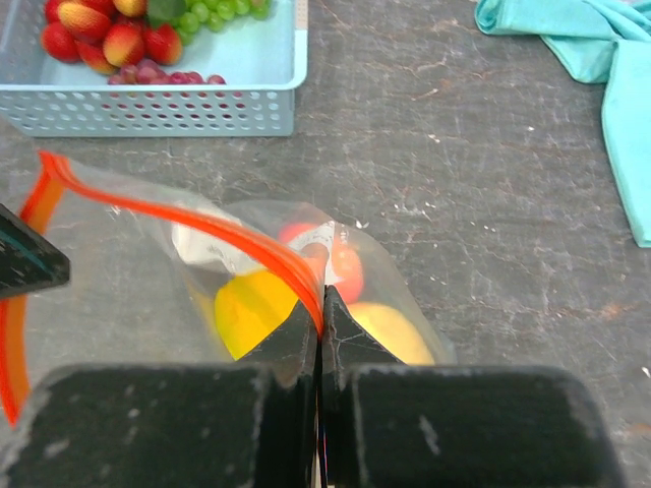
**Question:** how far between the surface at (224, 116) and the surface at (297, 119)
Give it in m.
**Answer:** About 0.082 metres

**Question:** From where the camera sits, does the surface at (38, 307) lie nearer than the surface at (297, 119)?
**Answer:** Yes

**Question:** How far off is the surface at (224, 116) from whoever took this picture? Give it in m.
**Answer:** About 0.365 metres

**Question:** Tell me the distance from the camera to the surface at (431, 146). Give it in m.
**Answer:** About 0.412 metres

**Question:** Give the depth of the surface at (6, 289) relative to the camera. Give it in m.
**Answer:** About 0.152 metres

